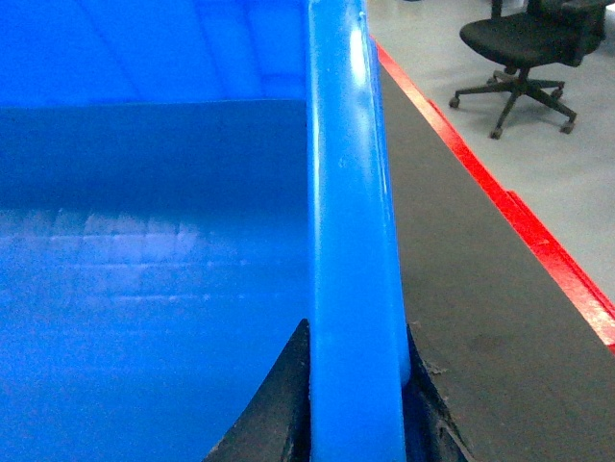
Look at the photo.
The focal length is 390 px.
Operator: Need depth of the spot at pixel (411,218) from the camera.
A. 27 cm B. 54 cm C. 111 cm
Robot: B
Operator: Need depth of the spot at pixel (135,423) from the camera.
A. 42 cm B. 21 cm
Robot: B
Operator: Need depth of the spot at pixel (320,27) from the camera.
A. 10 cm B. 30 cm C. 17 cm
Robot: A
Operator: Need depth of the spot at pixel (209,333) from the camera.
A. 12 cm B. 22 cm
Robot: B
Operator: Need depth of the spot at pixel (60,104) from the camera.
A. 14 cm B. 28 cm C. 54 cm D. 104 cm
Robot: B
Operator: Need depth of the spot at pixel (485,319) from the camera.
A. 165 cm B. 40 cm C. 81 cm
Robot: B
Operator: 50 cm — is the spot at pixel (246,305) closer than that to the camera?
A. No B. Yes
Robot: B
